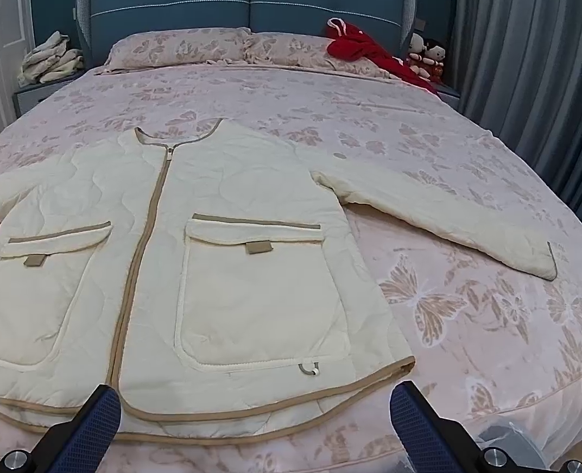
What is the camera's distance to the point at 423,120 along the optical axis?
41.09 inches

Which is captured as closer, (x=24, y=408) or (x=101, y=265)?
(x=24, y=408)

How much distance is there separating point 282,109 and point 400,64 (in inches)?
43.04

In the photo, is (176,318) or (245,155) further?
(245,155)

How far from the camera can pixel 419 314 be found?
0.353m

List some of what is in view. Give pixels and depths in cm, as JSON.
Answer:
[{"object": "red garment", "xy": [362, 46], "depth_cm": 146.3}, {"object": "pink butterfly-print bedspread", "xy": [498, 202], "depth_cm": 64.7}]

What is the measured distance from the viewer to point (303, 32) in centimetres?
164.6

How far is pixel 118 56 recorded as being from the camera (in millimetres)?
1264

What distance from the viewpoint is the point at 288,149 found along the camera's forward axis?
58.2 cm

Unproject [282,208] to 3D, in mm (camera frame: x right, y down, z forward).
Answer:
(-11, -36, 441)

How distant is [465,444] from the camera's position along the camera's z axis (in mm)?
67

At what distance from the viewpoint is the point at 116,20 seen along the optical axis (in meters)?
1.394

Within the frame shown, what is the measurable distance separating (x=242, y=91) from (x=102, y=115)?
431 mm

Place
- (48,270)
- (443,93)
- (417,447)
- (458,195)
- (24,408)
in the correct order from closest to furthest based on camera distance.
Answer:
(417,447) < (24,408) < (48,270) < (458,195) < (443,93)

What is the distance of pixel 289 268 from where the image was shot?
1.134 ft

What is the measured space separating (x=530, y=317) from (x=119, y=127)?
893mm

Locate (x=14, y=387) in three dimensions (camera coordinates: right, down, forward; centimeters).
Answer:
(-24.0, 12.1, 19.7)

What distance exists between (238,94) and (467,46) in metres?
1.791
